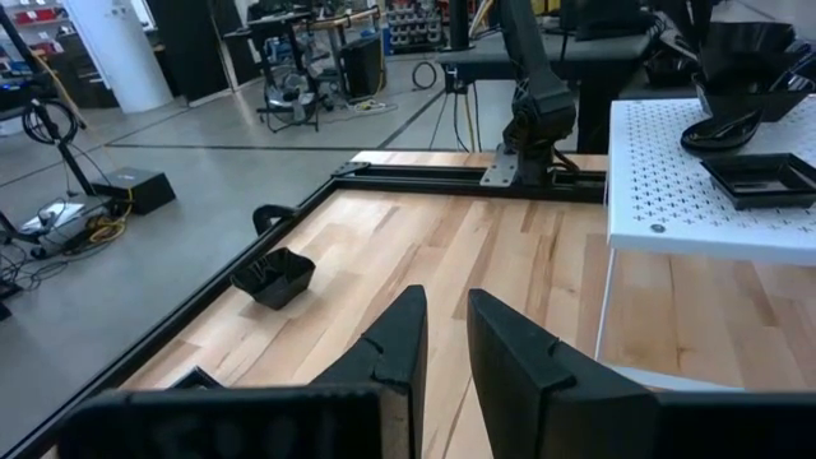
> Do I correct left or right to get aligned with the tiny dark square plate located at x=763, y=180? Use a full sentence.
From the hand's current position, the tiny dark square plate located at x=763, y=180 is to the right.
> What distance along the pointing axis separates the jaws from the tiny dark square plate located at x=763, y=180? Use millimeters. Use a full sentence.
Along the gripper's pointing direction, the tiny dark square plate located at x=763, y=180 lies ahead of the fingertips by 207 millimeters.
